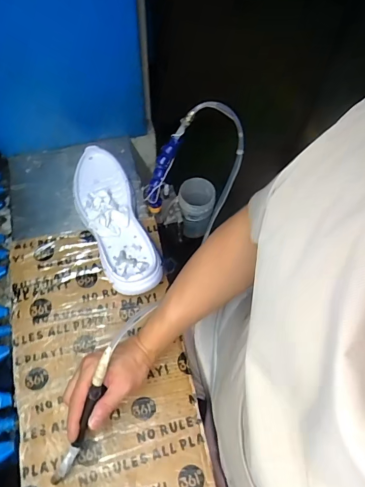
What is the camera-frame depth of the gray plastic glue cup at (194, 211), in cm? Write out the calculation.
Opposite edges: (196, 177), (196, 238)
True size across the view ≈ 12.8 cm
Size in the image = 238 - 177 = 61 px
Focal length ≈ 390 px
Depth = focal length · true size / size in the image = 390 · 12.8 / 61 = 81.8 cm
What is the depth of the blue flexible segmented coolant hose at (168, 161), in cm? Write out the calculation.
Opposite edges: (191, 110), (153, 213)
True size across the view ≈ 18.0 cm
Size in the image = √((191 - 153)² + (213 - 110)²) = 110 px
Depth = focal length · true size / size in the image = 390 · 18.0 / 110 = 63.8 cm
